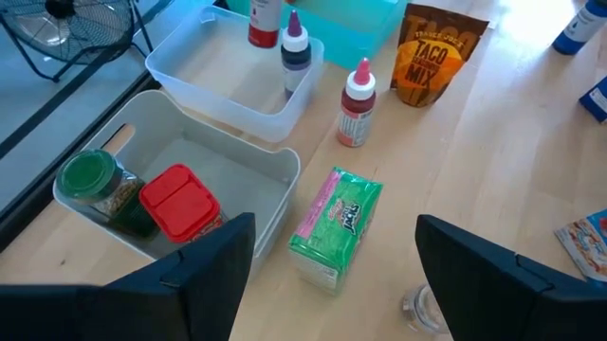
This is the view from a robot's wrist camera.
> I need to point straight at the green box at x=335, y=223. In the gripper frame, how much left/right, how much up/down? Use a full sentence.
Move the gripper 0.3 inches to the right and 1.7 inches down.
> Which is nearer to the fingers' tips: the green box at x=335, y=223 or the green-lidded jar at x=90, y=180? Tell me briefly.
The closer one is the green box.
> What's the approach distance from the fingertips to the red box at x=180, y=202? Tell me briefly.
5.2 inches in the pointing direction.
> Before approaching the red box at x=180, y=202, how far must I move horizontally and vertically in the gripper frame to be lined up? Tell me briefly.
Shift 4.5 inches to the left and 2.1 inches down.
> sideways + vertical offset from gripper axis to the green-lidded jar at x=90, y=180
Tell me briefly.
It's 7.0 inches to the left and 1.2 inches down.
